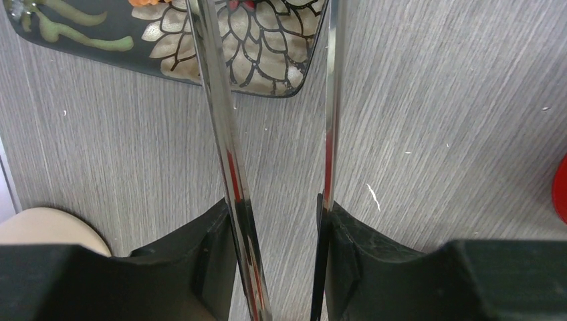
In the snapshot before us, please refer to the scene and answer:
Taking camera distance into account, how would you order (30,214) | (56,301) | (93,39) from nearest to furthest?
(56,301), (93,39), (30,214)

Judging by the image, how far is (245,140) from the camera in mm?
215

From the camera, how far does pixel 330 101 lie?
190 millimetres

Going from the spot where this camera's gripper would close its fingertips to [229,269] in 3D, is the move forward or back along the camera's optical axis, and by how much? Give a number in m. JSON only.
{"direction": "back", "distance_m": 0.040}

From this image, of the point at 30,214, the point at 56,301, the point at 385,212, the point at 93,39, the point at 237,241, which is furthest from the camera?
the point at 30,214

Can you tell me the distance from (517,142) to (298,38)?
15.1cm

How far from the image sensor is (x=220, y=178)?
0.772 feet

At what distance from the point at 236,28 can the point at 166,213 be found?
0.580 ft

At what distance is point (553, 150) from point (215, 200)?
9.42 inches

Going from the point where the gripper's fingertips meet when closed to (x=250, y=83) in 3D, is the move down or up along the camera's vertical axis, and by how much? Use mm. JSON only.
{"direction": "up", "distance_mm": 64}

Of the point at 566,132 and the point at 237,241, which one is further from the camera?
the point at 566,132

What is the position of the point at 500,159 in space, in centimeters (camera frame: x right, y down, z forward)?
(14.2, -0.2, 18.6)

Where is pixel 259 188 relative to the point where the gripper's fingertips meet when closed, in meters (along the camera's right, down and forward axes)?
(-0.016, 0.003, 0.083)

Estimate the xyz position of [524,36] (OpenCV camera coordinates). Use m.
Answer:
(0.130, -0.068, 0.154)

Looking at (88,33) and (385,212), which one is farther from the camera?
(385,212)

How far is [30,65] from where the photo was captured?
220 millimetres

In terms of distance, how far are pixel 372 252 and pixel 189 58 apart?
6.16 inches

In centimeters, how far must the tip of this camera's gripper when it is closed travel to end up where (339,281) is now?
6.8

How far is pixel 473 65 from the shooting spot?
0.165 metres

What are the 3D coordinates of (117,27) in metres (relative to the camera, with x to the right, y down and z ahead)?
(-0.103, -0.084, 0.178)

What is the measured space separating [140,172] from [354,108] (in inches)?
7.30

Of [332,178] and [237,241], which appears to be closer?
[237,241]

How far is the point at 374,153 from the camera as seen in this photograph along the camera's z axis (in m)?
0.201

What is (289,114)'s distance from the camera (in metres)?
0.199

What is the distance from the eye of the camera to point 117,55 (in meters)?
0.178

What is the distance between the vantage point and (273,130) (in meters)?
0.207

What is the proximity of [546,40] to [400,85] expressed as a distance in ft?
0.245
